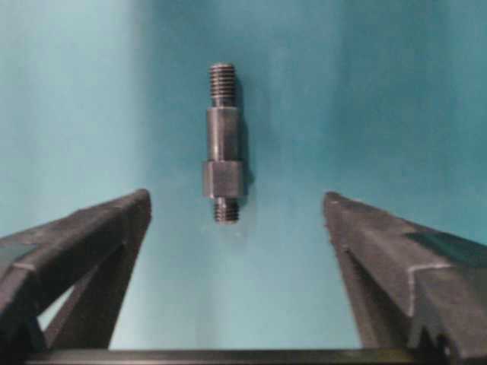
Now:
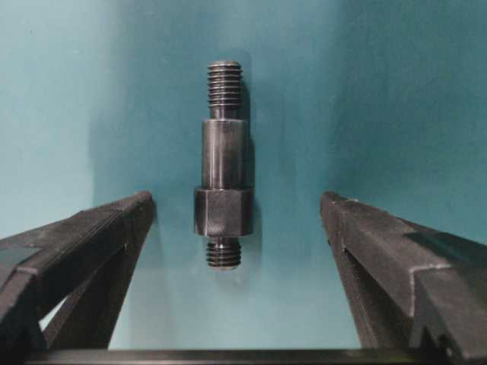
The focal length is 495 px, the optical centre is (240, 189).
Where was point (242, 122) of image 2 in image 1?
[237, 108]
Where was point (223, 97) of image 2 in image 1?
[221, 90]
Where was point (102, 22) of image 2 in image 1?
[127, 35]
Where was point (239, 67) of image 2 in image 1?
[233, 67]
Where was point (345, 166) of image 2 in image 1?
[318, 142]
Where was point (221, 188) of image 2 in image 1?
[222, 160]
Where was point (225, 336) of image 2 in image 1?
[228, 279]
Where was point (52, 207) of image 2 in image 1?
[90, 181]
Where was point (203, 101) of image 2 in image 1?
[206, 95]
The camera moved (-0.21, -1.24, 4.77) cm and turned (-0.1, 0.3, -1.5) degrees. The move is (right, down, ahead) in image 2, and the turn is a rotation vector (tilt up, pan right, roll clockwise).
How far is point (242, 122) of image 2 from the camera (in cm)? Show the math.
Same point in image 1: (237, 108)
Lens distortion: small
With the camera's turn undone = (237, 108) rotated by (0.1, -0.3, 1.5) degrees = (237, 107)
Parallax in y = 107 - 122 = -15 px
Pixels from centre = 107 - 189 = -82 px
Depth = (focal length · move down - pixels from centre · move ahead) / parallax = (495 · (-1.24) - (-82) · 4.77) / (-15) = (-613.8 - (-391.14)) / (-15) = -222.66 / (-15) = 14.8 cm
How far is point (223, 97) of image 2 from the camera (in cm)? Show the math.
Same point in image 1: (221, 90)
Lens distortion: small
With the camera's turn undone = (221, 90) rotated by (0.1, -0.3, 1.5) degrees = (221, 89)
Parallax in y = 89 - 97 = -8 px, too small to triangulate
Depth by eye ≈ 15.4 cm
